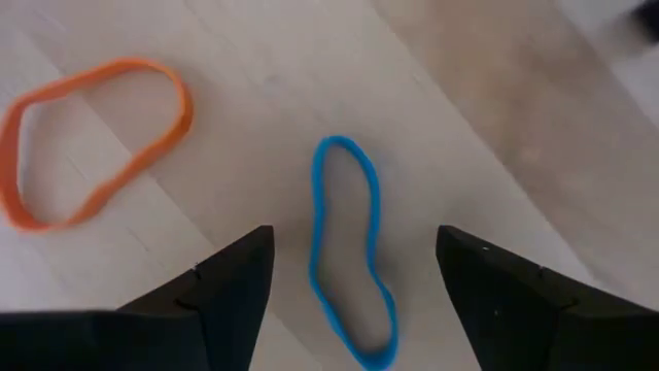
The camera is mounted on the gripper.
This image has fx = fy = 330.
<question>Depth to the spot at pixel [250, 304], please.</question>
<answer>3.2 inches from the camera.</answer>
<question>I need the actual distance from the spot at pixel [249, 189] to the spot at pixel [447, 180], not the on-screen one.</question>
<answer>It comes to 2.7 inches.</answer>
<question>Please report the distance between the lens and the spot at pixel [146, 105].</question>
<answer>The depth is 4.5 inches.</answer>
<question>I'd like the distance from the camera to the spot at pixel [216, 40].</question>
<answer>About 4.4 inches.</answer>
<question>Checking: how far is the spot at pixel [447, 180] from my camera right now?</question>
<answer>The camera is 4.5 inches from the spot at pixel [447, 180].</answer>
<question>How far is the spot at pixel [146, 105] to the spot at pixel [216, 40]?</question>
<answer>Roughly 1.3 inches in a straight line.</answer>
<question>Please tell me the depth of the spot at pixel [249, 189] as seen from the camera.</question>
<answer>The depth is 4.5 inches.</answer>
